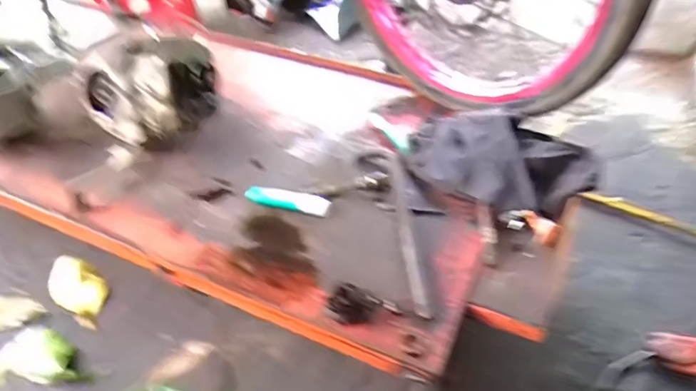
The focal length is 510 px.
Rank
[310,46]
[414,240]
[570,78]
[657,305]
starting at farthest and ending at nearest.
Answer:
[310,46]
[657,305]
[570,78]
[414,240]

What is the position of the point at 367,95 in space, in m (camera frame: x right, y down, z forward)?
(0.040, -0.201, 1.020)

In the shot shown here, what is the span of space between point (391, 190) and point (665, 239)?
0.574m

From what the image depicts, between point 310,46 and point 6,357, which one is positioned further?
point 310,46

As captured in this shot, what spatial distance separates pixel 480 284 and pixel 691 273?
477 millimetres

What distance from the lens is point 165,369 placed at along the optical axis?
0.670 metres

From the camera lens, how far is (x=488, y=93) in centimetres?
84.8

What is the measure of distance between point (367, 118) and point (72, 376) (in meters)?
0.559

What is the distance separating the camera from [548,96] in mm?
742

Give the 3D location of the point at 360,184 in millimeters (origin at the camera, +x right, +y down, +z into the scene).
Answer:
(18, -16, 711)

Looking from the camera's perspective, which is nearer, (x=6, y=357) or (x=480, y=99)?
(x=6, y=357)

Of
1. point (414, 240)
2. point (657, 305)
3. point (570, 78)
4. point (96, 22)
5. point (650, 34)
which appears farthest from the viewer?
point (650, 34)

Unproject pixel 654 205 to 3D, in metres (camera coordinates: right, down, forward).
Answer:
(0.597, 0.019, 0.983)

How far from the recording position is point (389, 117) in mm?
861

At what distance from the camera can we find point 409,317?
0.542 metres

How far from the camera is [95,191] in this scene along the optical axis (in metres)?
0.673

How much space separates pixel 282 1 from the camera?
156.9cm

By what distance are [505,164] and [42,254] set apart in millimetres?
741

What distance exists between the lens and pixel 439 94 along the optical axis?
0.916 m

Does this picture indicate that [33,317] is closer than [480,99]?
Yes

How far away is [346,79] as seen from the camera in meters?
1.016

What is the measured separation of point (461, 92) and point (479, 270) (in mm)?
388

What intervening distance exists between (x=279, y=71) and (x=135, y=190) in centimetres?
50.4
